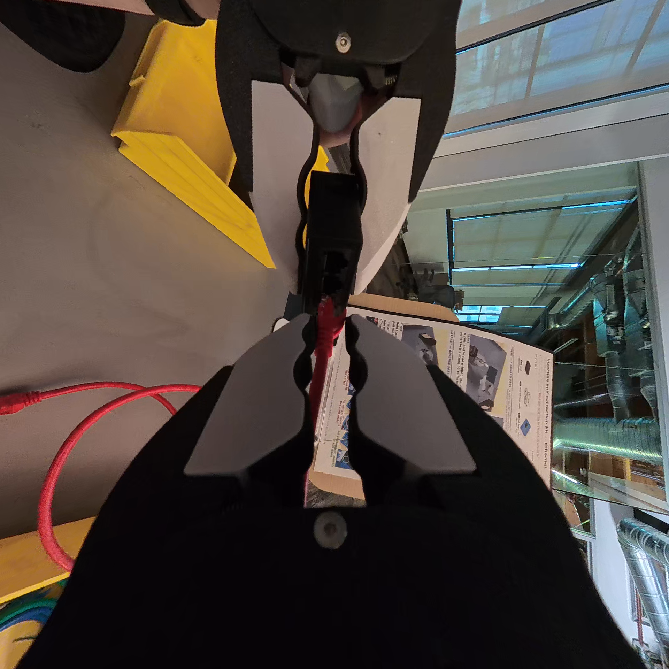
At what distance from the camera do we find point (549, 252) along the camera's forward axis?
4.543 meters

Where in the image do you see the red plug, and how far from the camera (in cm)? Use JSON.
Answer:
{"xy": [328, 313], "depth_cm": 13.4}

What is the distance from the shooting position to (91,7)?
0.844 feet

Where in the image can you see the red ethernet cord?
(321,368)

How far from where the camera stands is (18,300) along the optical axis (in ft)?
0.787

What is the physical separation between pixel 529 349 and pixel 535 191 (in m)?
3.360

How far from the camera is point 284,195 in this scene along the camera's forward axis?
13.0 centimetres

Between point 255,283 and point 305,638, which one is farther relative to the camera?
point 255,283

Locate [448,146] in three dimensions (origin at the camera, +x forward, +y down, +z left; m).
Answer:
(3.005, -2.009, -1.218)

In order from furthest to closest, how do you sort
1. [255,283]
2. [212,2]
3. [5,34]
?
[255,283]
[5,34]
[212,2]

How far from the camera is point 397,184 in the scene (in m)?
0.133

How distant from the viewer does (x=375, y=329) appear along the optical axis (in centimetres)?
11.5

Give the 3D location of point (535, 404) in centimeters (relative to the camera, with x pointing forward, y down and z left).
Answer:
(51.8, 12.9, -37.2)

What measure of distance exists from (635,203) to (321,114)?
4.980 meters

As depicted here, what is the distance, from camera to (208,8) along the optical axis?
155mm

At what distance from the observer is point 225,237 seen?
1.431 ft

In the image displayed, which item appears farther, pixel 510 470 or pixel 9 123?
pixel 9 123

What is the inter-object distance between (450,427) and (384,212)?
107 mm

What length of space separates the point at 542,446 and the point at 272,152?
62.8 cm
